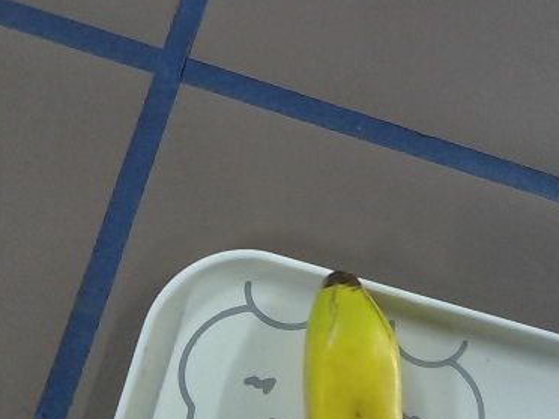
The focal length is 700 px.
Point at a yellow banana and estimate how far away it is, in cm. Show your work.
Location: (352, 362)
Opposite edges: (305, 403), (400, 403)
Size in pixels = 400 - 305 = 95 px
Physical size ≈ 3.0 cm
Depth = focal length · physical size / size in pixels = 700 · 3.0 / 95 = 22.1 cm
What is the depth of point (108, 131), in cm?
25.2
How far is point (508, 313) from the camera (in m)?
0.269
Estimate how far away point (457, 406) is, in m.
0.261
